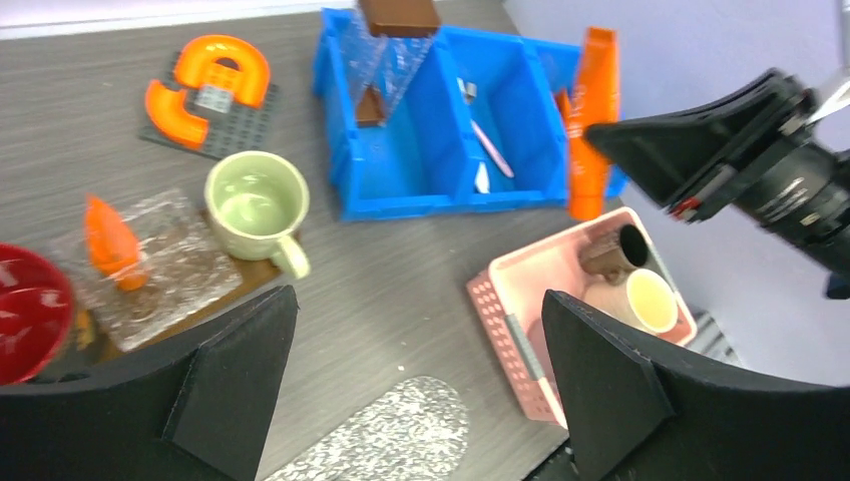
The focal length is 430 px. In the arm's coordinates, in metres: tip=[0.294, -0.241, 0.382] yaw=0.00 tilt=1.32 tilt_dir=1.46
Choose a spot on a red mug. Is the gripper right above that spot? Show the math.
Red mug: at (36, 293)
Going straight down, the gripper lands at: (283, 389)
Offset right in the picture: about -0.218 m
Offset up in the picture: about 0.066 m
Picture right, in the arm's axes = (cos(yaw), sin(yaw)) = (cos(0.00), sin(0.00)) = (1.000, 0.000)
Picture up, in the arm's axes = (-sin(yaw), cos(yaw)) = (0.000, 1.000)
Move = offset right * picture right + offset up * picture up = -0.218 * (1.000, 0.000) + 0.066 * (0.000, 1.000) = (-0.218, 0.066) m
New position = tip + move = (0.294, -0.241) + (-0.218, 0.066) = (0.076, -0.175) m
Distance to move = sqrt((-0.218)^2 + 0.066^2) = 0.228 m
Lined up (within 0.02 m)? 0.228 >= 0.02, so no
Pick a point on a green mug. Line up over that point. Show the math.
Green mug: at (255, 189)
Going straight down, the gripper lands at: (283, 389)
Offset right in the picture: about -0.061 m
Offset up in the picture: about 0.197 m
Picture right, in the arm's axes = (cos(yaw), sin(yaw)) = (cos(0.00), sin(0.00)) = (1.000, 0.000)
Picture up, in the arm's axes = (-sin(yaw), cos(yaw)) = (0.000, 1.000)
Move = offset right * picture right + offset up * picture up = -0.061 * (1.000, 0.000) + 0.197 * (0.000, 1.000) = (-0.061, 0.197) m
New position = tip + move = (0.294, -0.241) + (-0.061, 0.197) = (0.233, -0.044) m
Distance to move = sqrt((-0.061)^2 + 0.197^2) = 0.206 m
Lined up before moving (within 0.02 m)? 0.206 >= 0.02, so no
